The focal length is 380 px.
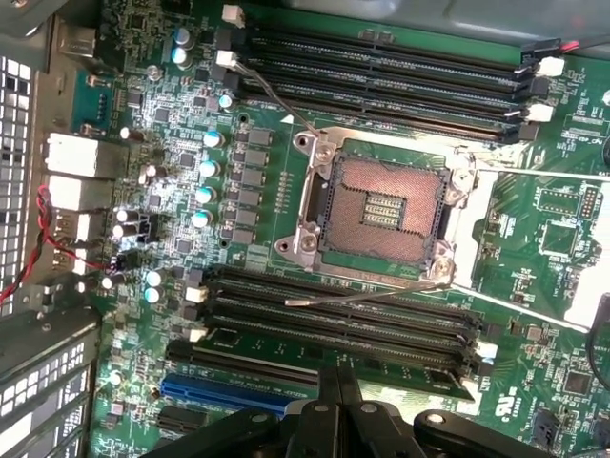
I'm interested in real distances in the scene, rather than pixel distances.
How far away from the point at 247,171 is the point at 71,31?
10.2 centimetres

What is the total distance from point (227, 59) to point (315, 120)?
51 millimetres

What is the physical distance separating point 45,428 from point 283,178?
0.171m

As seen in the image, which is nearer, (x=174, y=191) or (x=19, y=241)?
(x=19, y=241)

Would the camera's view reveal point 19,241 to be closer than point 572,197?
Yes

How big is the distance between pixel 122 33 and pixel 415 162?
167mm

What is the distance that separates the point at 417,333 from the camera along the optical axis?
200 mm

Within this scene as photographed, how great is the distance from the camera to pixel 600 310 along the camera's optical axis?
14.7 centimetres

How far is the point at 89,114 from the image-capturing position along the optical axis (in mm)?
191

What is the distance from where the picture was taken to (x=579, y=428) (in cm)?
20.3

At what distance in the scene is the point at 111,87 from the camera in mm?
197

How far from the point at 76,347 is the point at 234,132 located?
0.459 feet

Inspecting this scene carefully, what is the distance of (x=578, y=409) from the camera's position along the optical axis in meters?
0.202

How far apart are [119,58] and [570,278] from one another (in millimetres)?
261

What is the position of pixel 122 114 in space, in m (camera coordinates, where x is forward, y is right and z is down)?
(0.199, -0.097, -0.063)

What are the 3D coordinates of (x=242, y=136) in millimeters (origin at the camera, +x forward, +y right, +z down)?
(196, -32, -50)

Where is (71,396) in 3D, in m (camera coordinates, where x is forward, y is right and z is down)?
(0.200, -0.125, 0.088)

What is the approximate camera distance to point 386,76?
18.6cm

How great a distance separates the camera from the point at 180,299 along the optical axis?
209mm

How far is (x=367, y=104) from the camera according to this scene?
18.9 cm
